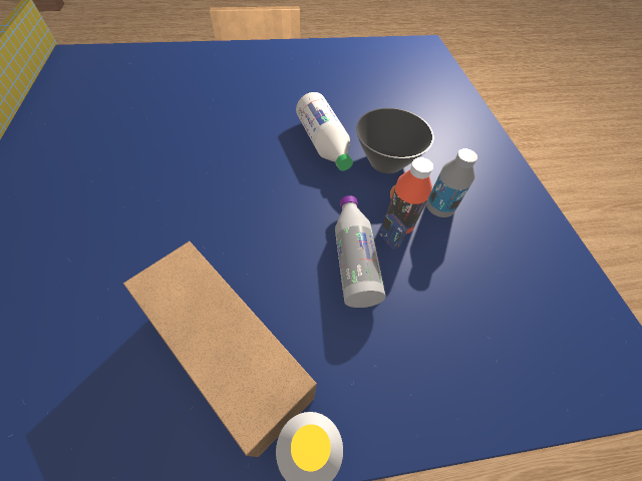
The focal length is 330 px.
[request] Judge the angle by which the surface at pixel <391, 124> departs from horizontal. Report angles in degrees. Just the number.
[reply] 63
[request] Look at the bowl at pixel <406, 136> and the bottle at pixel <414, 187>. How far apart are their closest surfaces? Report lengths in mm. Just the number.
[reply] 54
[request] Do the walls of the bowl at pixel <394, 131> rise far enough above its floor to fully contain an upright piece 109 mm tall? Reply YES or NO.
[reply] NO
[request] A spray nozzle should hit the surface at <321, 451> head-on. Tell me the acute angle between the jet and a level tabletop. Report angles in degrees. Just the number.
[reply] 90
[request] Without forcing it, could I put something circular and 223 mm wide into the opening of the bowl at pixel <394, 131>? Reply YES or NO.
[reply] NO
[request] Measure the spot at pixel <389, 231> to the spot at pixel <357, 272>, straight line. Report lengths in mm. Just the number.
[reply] 113
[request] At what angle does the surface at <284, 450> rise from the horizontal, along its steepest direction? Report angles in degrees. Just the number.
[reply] 64
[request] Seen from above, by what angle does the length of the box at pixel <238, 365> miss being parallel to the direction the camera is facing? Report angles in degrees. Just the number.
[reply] 48
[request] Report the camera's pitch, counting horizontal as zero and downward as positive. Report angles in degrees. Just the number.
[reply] 56
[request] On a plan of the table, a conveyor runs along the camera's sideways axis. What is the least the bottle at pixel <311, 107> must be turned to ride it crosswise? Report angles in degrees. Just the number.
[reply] 25
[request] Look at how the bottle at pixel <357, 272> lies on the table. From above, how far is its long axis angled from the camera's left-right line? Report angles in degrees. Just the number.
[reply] 85
